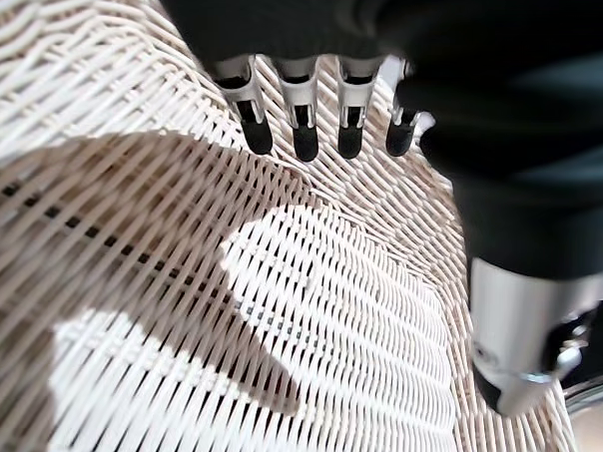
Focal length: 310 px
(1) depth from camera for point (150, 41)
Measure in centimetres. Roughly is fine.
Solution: 14 cm
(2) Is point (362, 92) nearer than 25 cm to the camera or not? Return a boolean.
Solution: True
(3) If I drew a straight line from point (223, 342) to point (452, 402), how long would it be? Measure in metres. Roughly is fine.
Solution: 0.17 m
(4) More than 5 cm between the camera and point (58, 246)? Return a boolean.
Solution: True
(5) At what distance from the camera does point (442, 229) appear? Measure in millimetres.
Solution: 215 mm
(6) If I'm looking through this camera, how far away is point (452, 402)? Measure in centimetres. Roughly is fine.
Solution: 20 cm
